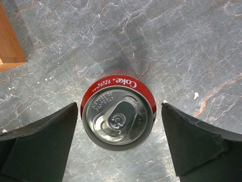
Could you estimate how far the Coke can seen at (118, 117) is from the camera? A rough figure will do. 11cm
